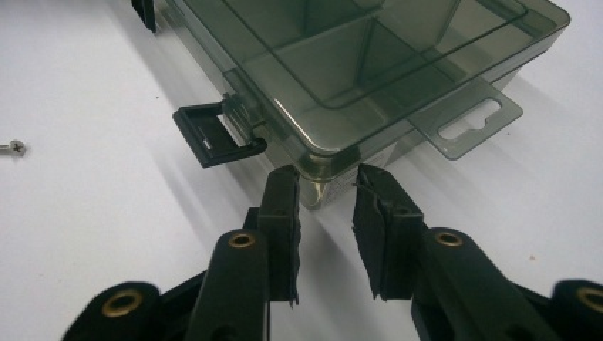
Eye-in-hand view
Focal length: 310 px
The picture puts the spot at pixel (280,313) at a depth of 11 cm.
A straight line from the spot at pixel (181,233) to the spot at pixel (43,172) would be 7 cm long.
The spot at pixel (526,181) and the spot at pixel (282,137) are 12 cm apart.
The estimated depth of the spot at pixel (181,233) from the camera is 12 cm.
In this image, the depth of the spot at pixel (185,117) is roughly 11 cm.
